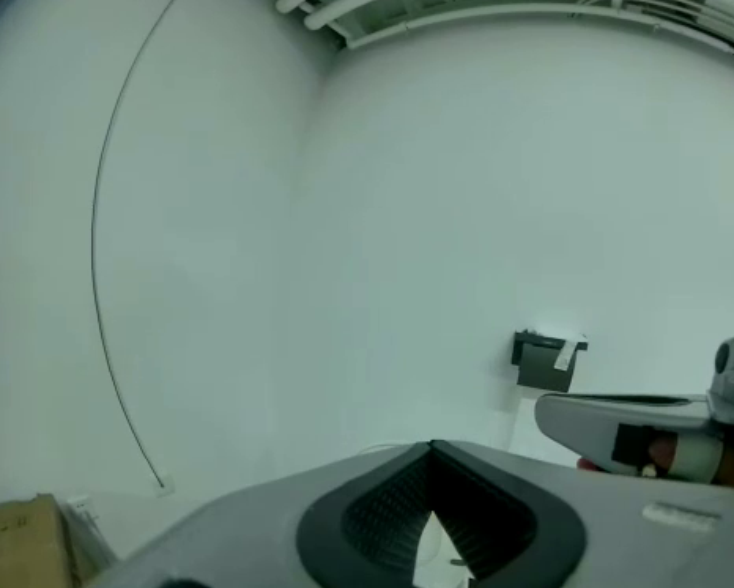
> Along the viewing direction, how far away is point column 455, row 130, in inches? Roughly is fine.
About 28 in.
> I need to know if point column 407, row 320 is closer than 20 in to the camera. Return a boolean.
False
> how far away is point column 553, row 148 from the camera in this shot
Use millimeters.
About 540 mm.
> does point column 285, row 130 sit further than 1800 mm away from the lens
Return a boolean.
False
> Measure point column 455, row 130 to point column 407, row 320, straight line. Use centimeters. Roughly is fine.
About 68 cm.
